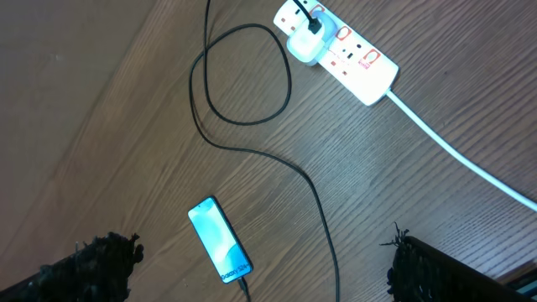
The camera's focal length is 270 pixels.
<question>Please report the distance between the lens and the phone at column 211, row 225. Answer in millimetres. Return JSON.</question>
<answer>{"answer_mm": 524}</answer>
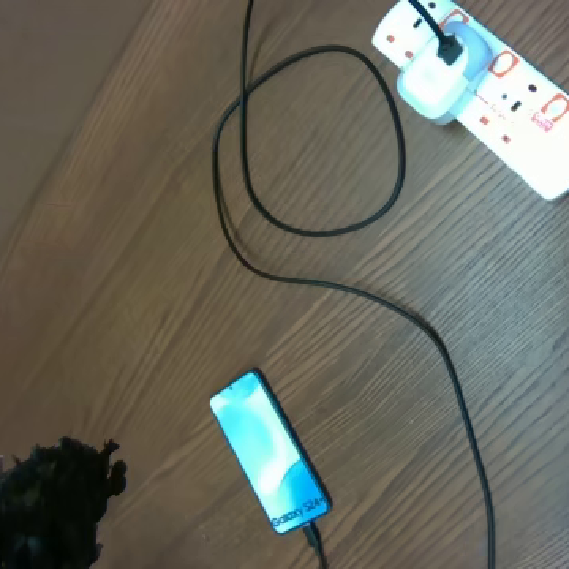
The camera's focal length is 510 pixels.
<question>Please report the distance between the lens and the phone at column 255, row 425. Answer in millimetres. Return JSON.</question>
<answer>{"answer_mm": 524}</answer>
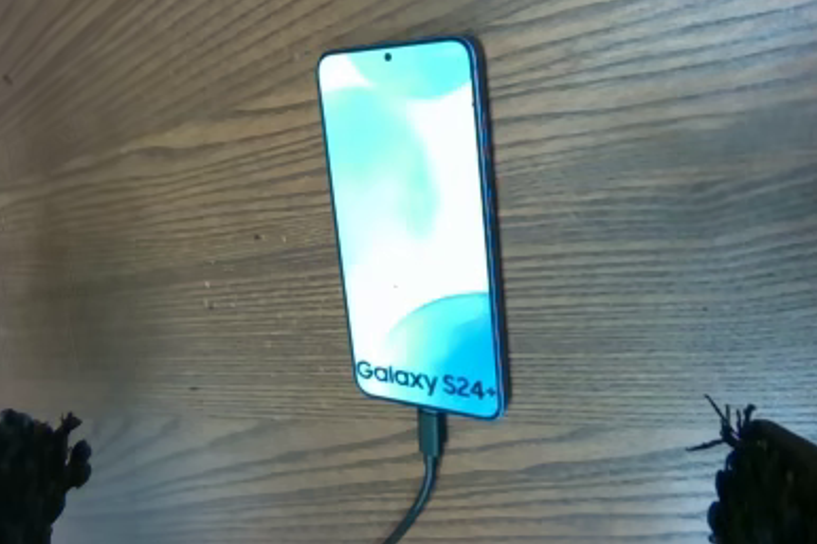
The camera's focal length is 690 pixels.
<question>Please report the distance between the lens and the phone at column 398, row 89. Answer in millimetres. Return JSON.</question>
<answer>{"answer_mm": 276}</answer>
